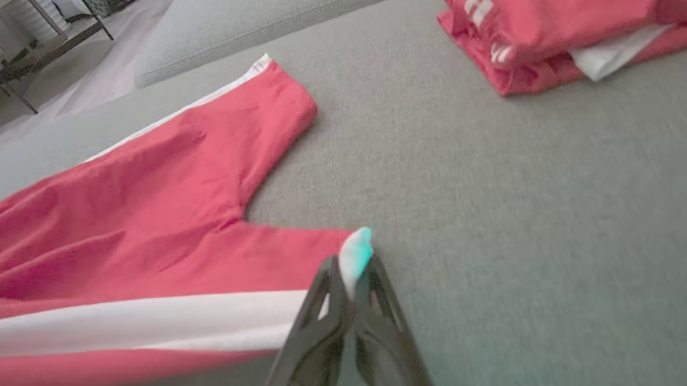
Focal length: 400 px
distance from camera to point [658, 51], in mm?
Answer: 247 mm
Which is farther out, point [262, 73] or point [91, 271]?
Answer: point [262, 73]
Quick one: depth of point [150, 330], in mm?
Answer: 143 mm
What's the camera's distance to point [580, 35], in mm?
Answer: 239 mm
